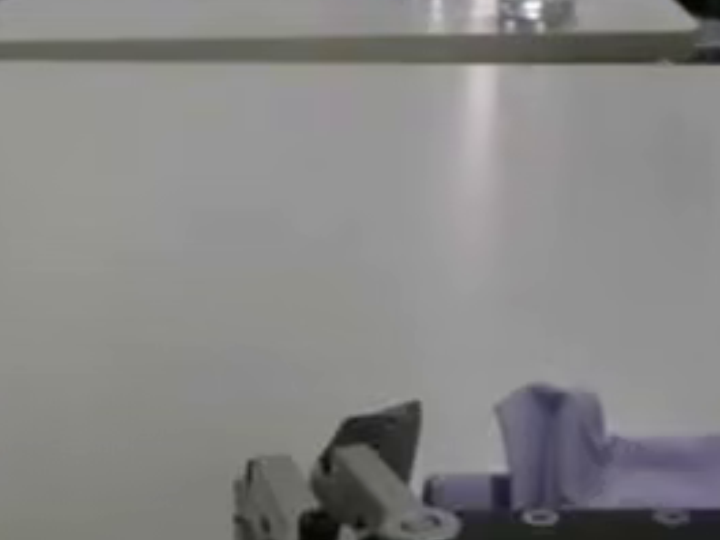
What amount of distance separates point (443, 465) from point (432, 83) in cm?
35.2

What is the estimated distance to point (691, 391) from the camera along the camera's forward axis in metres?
0.304

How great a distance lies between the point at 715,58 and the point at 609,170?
1.939m

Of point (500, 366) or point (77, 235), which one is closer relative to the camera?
point (500, 366)

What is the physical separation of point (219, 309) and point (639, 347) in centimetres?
16.6

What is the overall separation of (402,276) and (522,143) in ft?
0.498

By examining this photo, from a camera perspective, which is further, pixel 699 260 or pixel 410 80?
pixel 410 80

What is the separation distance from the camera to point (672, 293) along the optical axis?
0.356m

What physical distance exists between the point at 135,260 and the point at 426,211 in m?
0.131

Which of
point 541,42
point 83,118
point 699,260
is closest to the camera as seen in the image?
point 699,260

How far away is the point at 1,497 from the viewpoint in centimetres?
29.7

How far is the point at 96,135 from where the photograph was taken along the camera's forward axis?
0.542m

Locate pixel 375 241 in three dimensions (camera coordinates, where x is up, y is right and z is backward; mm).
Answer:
(13, 8, -414)

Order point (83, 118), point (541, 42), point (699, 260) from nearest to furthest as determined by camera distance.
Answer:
point (699, 260)
point (83, 118)
point (541, 42)

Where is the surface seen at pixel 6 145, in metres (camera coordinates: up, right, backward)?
(0.069, -0.189, -0.533)

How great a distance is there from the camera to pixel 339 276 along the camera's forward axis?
1.275 ft

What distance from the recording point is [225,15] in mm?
755

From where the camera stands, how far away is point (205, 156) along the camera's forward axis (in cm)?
50.7

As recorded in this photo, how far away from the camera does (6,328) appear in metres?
0.378

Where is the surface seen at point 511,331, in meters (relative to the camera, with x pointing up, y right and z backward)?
(-0.024, 0.059, -0.345)

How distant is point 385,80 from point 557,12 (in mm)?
194

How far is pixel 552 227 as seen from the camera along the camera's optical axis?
411 millimetres

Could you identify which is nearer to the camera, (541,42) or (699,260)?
(699,260)
